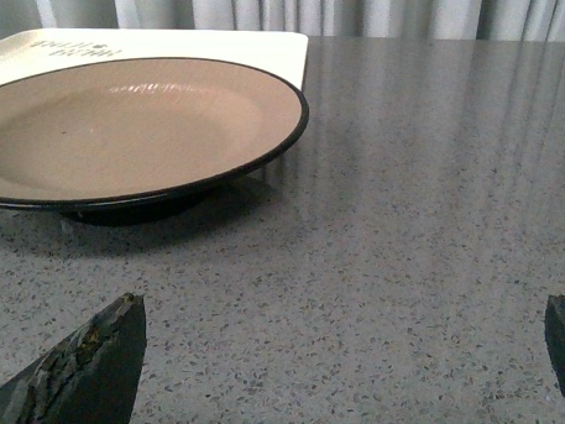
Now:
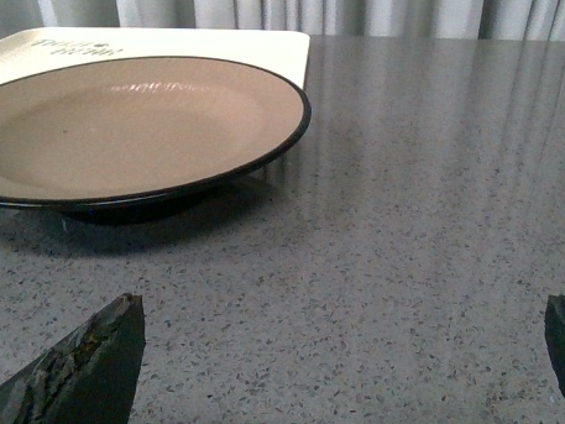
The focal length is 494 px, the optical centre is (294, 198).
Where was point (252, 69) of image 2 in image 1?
[251, 70]
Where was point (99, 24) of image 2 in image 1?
[98, 25]
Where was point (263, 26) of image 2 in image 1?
[262, 27]
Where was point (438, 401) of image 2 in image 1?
[435, 400]
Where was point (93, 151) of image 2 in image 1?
[92, 152]
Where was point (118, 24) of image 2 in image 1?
[116, 25]
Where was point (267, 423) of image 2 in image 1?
[265, 422]
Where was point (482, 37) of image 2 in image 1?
[480, 38]
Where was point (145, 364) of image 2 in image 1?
[144, 363]
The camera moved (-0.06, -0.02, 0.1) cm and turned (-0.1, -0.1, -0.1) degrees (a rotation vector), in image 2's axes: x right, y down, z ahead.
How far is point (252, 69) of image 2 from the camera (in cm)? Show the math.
Same point in image 1: (251, 70)
Lens distortion: small
Corrected for the turn = (251, 70) rotated by (0.1, 0.1, 0.1) degrees = (252, 69)
Disparity in x = 252 − 252 = 0 px, too small to triangulate
Estimated depth ≈ 36.9 cm
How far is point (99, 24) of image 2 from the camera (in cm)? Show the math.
Same point in image 1: (98, 25)
Lens distortion: small
Corrected for the turn = (98, 25) rotated by (0.1, 0.1, 0.1) degrees = (99, 24)
Disparity in x = 99 − 99 = 0 px, too small to triangulate
Estimated depth ≈ 73.9 cm
